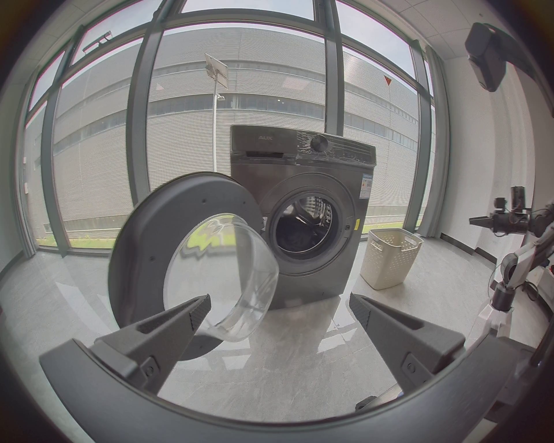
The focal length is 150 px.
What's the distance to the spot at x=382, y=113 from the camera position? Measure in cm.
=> Looking through the camera, the spot at x=382, y=113 is about 108.2 centimetres away.
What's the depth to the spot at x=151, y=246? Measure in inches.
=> From the lens, the spot at x=151, y=246 is about 6.7 inches away.
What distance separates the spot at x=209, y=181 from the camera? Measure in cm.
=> Measured from the camera, the spot at x=209, y=181 is 25.7 centimetres away.
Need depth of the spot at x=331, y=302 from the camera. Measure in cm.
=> The distance from the camera to the spot at x=331, y=302 is 78.3 centimetres.
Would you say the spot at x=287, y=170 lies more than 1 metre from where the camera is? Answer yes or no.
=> No.
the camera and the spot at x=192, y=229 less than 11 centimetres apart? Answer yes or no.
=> No.
